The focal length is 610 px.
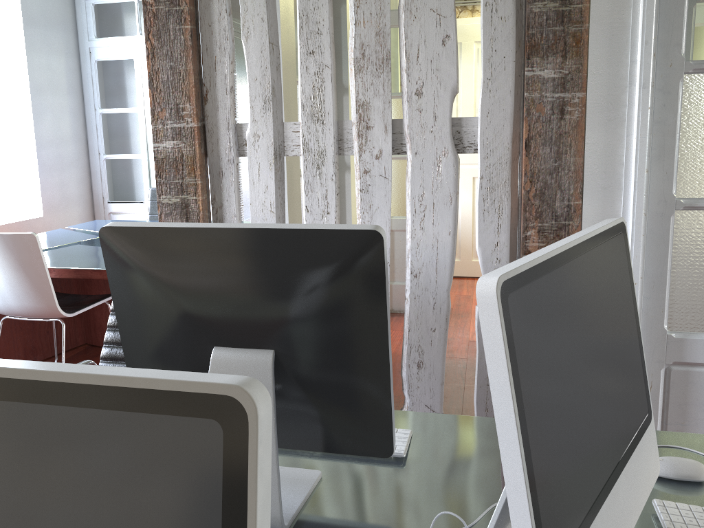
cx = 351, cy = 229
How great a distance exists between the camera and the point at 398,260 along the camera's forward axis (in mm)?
4512

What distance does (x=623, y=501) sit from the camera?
822mm

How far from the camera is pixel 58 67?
5463mm

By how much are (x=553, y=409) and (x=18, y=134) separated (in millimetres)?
5587

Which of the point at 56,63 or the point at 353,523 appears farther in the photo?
the point at 56,63

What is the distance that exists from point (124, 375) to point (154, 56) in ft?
6.44

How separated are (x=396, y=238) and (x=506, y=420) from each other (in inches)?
153

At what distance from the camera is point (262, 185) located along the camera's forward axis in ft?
7.09

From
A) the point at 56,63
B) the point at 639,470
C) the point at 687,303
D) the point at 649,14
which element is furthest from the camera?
the point at 56,63

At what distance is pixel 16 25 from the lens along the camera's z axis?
5051 millimetres

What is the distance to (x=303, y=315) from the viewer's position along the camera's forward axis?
96cm

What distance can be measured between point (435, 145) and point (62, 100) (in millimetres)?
4642

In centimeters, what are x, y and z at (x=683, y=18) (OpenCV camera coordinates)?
(97, -62, 179)

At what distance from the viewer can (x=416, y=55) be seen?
1.97 m

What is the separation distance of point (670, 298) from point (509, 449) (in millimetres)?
1593

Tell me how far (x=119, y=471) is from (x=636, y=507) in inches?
30.6

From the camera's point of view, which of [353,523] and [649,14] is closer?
[353,523]

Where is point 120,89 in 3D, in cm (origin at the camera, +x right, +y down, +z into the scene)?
(-231, -140, 608)

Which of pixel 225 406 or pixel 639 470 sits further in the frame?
pixel 639 470

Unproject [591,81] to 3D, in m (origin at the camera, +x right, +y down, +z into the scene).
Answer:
(0.72, -0.45, 1.83)

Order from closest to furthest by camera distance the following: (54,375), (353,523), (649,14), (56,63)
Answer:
(54,375)
(353,523)
(649,14)
(56,63)

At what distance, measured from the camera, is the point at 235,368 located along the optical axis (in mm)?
990

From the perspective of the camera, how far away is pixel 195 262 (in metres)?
0.98
